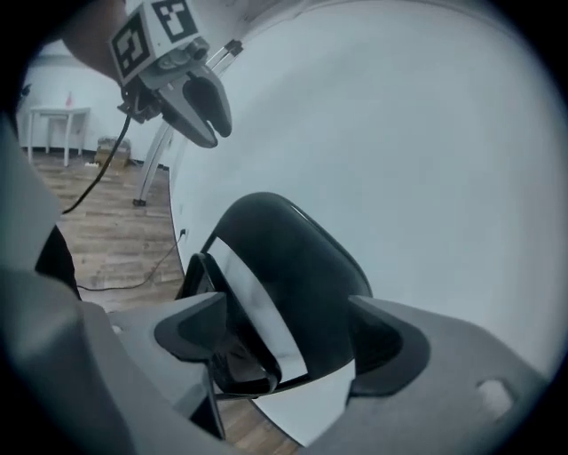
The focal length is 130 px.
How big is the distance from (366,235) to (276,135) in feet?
1.078

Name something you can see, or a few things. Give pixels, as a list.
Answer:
- slanted metal leg [152,170]
- chair [293,259]
- table [58,116]

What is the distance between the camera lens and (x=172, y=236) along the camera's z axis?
1.127 metres

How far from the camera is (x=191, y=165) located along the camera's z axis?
2.745ft

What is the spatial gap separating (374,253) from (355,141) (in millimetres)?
196

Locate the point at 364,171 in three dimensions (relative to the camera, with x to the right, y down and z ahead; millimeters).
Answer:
(130, -94, 194)

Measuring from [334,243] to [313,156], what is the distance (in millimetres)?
178

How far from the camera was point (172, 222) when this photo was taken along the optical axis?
1214 millimetres

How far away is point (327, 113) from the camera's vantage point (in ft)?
0.756

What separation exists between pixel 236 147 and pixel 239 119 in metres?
0.155

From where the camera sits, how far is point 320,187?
0.242 meters

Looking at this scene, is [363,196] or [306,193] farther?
[306,193]

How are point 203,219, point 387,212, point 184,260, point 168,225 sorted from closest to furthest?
point 387,212
point 203,219
point 184,260
point 168,225

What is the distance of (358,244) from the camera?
0.648 feet

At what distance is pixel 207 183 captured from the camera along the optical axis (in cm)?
58.9

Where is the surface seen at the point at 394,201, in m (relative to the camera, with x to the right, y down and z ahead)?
(0.162, -0.041, 0.165)

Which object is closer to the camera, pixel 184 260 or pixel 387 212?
pixel 387 212

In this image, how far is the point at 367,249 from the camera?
18.9 cm
